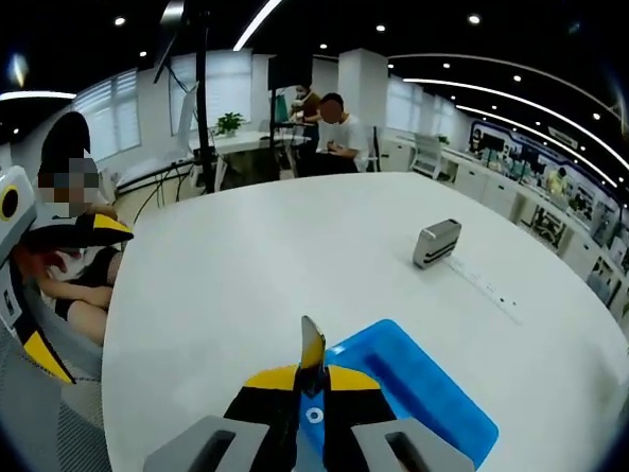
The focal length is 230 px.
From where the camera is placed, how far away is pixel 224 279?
0.310 meters

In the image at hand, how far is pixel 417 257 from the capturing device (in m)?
0.353

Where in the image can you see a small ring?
[316, 415]

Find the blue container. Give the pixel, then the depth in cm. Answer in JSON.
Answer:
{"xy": [435, 406], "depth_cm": 14.1}

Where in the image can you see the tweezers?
(310, 348)

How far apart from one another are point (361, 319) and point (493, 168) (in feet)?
16.274

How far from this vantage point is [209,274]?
31.9 centimetres

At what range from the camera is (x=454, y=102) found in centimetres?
431.6

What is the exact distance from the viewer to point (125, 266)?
31.4 centimetres

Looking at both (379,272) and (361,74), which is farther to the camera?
(361,74)

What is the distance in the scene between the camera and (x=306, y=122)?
214.2cm

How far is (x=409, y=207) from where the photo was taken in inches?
23.46

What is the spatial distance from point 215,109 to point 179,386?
171.20 inches

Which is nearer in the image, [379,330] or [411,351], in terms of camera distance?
[411,351]

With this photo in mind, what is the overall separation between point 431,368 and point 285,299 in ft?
0.646

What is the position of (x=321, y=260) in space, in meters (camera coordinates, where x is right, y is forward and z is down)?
(0.012, 0.364, 0.040)

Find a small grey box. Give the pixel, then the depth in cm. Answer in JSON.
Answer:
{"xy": [437, 243], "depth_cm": 33.3}

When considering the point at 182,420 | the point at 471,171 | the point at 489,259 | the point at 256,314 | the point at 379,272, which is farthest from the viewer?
the point at 471,171

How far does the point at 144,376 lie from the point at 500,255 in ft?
2.309

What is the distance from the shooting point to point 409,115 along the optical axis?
4199mm

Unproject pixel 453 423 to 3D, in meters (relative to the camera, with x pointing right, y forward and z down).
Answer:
(0.130, 0.119, 0.167)
